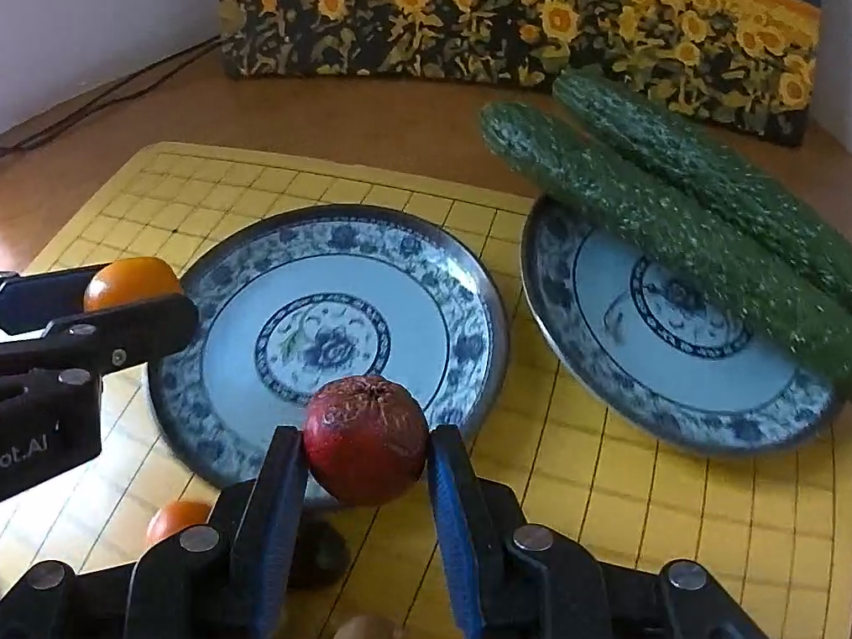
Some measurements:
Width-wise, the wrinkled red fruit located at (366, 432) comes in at 2.6 centimeters.
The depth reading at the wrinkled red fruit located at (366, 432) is 10.3 centimeters.
